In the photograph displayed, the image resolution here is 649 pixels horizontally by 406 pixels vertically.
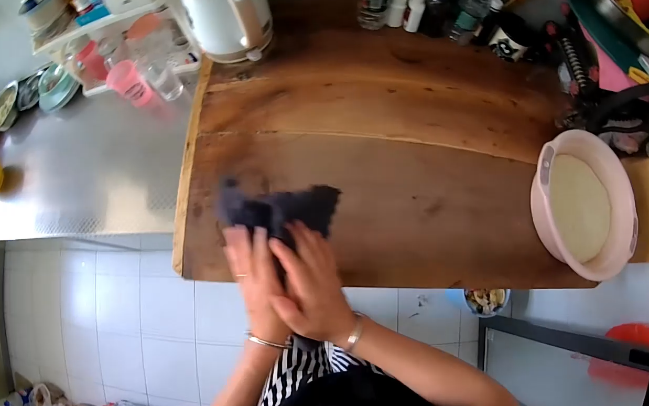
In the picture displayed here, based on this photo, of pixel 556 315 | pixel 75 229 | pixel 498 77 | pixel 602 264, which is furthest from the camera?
pixel 75 229

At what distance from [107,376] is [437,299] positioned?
164.4cm

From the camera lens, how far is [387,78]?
635 millimetres

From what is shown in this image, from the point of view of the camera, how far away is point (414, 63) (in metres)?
0.647

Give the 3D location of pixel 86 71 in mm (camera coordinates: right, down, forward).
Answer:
(-629, -389, 642)

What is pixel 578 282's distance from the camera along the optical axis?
56.3 centimetres

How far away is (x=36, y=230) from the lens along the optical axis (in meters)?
1.204

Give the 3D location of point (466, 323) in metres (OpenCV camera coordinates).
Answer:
(0.651, 0.523, 1.282)

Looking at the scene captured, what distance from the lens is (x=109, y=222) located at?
1317 mm

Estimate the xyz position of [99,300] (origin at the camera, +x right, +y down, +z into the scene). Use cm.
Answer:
(-110.4, 43.1, 123.7)

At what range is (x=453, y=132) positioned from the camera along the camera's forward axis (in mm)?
609

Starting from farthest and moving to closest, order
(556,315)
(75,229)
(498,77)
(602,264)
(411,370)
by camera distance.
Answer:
1. (75,229)
2. (556,315)
3. (498,77)
4. (602,264)
5. (411,370)

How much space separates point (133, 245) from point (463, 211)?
4.502 ft

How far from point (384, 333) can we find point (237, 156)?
40.8 cm

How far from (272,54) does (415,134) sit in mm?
350

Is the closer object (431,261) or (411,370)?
(411,370)

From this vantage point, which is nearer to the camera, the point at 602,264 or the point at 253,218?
the point at 253,218

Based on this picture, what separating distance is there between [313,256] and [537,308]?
1.133 meters

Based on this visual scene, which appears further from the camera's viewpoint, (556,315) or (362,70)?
(556,315)

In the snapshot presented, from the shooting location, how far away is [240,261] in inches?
15.00

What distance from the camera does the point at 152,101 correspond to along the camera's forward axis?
2.282ft

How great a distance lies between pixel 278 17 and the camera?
676 millimetres

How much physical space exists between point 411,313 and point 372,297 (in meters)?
0.455
